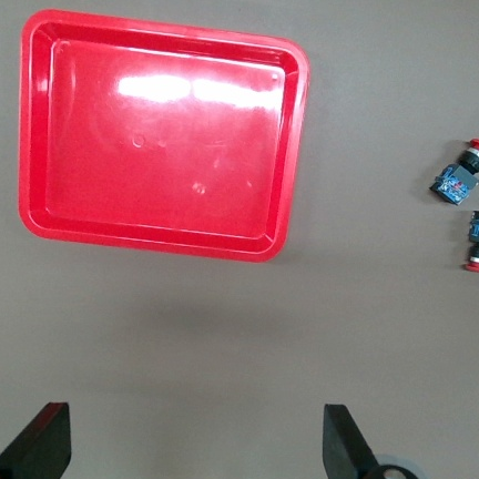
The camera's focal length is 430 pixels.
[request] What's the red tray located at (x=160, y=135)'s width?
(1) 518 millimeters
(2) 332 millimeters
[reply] 2
